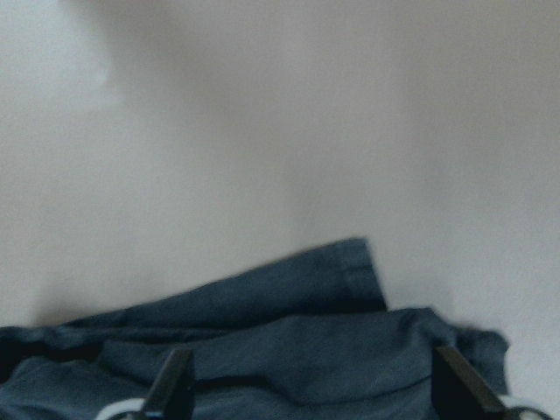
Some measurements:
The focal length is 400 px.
(1) Compared with the point at x=344, y=263, is the point at x=385, y=25 closer to the camera? (Y/N)
Solution: N
(2) What's the z-distance of the point at x=13, y=246 from the camera (inches)? A rough figure will do. Just the number.
Solution: 11
(3) Find the real distance, not the image one, between the point at x=216, y=339 and the point at x=502, y=170. Give it in inches. A rough figure will do. Just the number.
Solution: 10
(4) Distance of the point at x=202, y=402 from the lens (inches)? A rough figure will do. Just the number.
Solution: 10
(5) How far is the point at x=502, y=170 from me, looking through this camera (inches)? A rough figure will do. Just the number.
Solution: 13
(6) From the camera's point of view, is the point at x=216, y=339 more than 7 inches away? (Y/N)
Solution: Y
